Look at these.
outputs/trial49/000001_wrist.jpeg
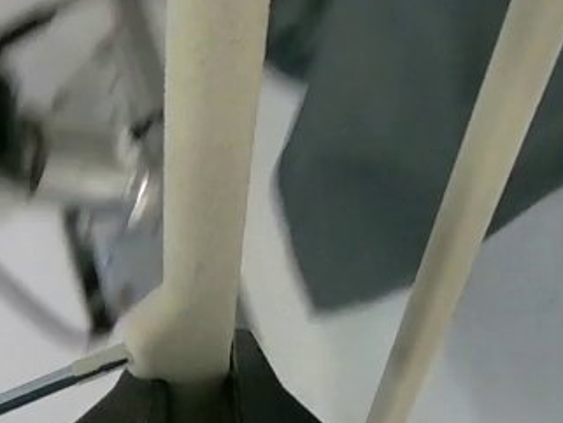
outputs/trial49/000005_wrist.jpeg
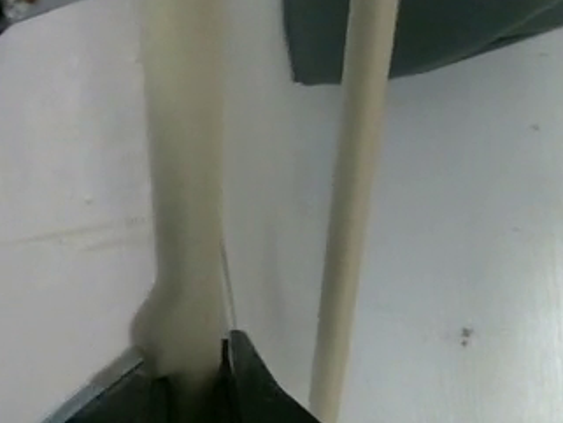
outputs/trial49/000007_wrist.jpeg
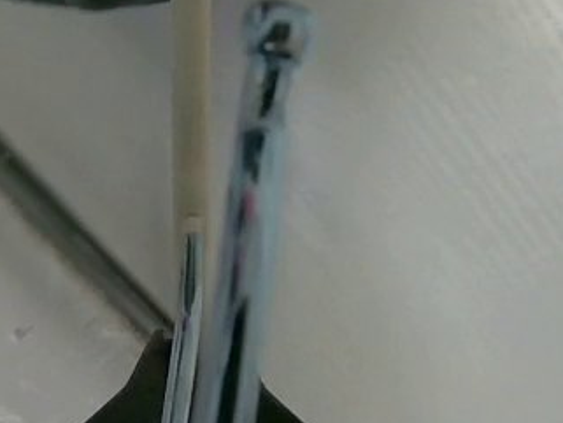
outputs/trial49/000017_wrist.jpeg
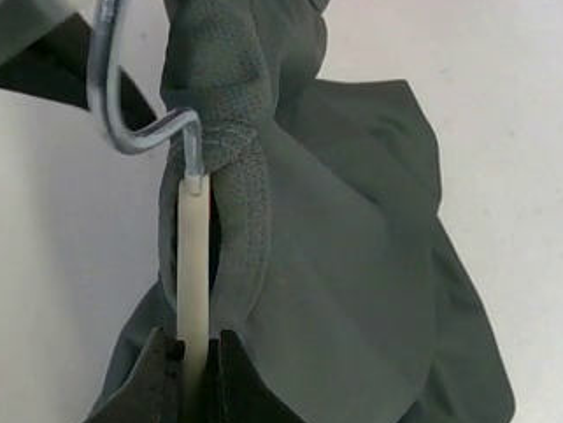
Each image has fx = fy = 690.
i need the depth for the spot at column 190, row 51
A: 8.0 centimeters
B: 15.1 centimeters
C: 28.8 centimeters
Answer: B
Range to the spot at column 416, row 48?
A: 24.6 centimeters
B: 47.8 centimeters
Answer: B
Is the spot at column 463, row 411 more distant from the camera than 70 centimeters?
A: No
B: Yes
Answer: A
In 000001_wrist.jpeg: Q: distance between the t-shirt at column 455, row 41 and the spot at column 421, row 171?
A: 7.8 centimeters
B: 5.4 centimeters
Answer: B
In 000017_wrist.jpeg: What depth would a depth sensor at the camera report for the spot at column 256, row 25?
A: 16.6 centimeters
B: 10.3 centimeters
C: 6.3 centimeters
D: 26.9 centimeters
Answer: A
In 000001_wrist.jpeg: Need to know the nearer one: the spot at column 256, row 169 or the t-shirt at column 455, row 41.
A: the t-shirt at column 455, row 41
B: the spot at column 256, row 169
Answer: A
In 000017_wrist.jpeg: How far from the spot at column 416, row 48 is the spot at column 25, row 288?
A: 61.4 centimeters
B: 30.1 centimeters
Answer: B
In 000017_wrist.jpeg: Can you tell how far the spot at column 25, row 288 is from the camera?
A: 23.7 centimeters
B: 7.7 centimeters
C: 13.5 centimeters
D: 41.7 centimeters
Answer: D
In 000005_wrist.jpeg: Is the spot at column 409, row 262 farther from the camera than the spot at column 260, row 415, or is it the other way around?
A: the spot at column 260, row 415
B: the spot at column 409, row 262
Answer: B
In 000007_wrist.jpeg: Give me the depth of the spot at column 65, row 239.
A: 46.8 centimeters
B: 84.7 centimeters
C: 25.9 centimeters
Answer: C
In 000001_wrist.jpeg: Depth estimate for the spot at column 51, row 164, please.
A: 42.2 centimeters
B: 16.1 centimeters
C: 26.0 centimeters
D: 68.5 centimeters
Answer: A
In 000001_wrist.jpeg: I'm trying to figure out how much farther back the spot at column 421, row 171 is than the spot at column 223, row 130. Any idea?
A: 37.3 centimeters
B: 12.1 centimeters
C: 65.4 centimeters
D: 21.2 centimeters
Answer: D
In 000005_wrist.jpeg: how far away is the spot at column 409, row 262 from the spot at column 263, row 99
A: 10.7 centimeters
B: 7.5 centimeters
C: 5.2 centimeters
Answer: A
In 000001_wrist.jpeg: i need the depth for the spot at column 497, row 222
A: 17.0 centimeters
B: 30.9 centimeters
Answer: B
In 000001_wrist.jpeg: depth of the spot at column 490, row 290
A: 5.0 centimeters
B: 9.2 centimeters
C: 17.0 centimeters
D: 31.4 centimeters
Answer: D
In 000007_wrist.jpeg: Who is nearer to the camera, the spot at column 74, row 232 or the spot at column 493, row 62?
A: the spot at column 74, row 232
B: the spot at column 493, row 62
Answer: B
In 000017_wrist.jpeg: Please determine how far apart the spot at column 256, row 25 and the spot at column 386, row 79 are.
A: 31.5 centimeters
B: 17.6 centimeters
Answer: A
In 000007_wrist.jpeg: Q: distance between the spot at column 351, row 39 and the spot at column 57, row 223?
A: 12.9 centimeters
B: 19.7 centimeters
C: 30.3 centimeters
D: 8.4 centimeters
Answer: A
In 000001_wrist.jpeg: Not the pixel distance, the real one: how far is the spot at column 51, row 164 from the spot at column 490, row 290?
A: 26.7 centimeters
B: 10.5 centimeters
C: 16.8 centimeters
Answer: A
